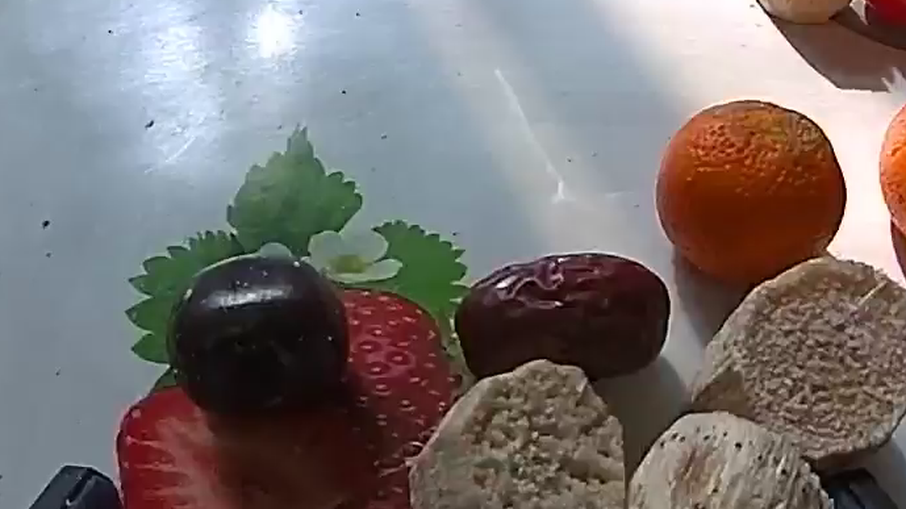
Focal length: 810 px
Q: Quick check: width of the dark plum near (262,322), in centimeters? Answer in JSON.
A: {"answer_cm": 2.6}
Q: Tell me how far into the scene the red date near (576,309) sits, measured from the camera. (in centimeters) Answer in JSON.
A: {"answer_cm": 11.1}
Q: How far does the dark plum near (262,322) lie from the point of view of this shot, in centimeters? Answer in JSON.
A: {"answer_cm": 10.9}
